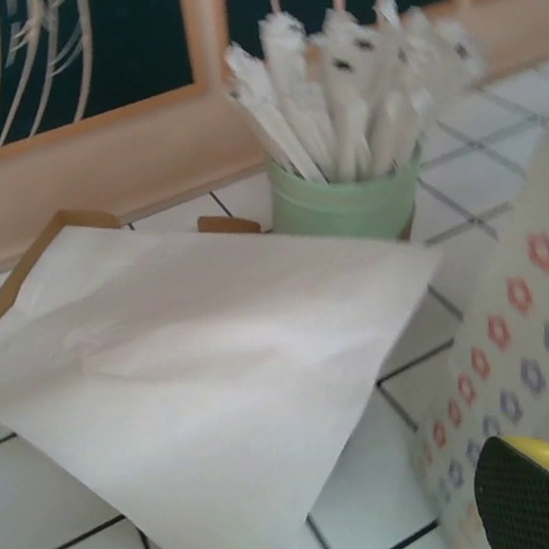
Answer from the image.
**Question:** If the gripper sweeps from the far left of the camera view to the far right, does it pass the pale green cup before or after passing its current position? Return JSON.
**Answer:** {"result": "after"}

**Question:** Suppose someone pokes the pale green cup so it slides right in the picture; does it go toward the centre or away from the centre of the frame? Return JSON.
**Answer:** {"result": "away from the centre"}

